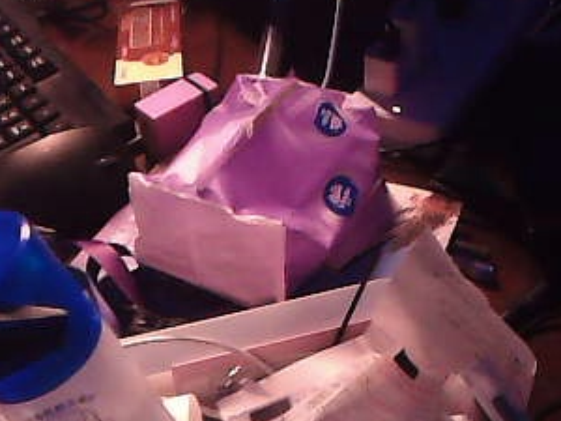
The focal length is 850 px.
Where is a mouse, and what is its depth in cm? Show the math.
Location: (66, 178)
Edge pixels: (52, 133), (52, 229)
Apparent span = 229 - 133 = 96 px
Physical span ≈ 5.9 cm
Distance from the camera = focal length × physical span / apparent span = 850 × 5.9 / 96 = 52.2 cm
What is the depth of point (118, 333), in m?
0.460
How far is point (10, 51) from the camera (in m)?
0.634
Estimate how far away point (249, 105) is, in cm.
48.8
